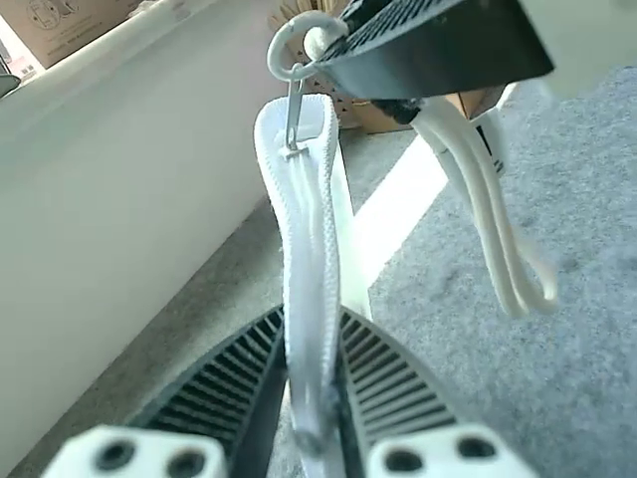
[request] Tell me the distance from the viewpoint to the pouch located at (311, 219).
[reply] 13.4 centimetres or so.
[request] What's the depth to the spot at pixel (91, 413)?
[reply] About 44.8 centimetres from the camera.
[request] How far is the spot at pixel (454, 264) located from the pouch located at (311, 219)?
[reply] My estimate is 26.1 centimetres.
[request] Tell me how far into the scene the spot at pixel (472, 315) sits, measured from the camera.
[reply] About 32.4 centimetres from the camera.
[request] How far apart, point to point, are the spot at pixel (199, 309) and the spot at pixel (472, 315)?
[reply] ~29.6 centimetres
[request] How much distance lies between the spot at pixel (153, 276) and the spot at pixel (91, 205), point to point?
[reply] They're about 10.5 centimetres apart.
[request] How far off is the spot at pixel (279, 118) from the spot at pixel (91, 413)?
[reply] Around 41.7 centimetres, point to point.
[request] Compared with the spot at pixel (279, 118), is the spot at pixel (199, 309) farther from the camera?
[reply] Yes
